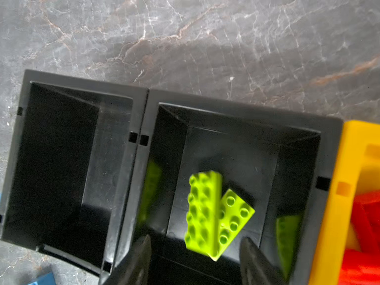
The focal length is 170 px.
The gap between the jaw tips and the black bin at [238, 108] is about 8 cm.
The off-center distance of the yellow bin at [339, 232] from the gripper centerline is 8 cm to the right.
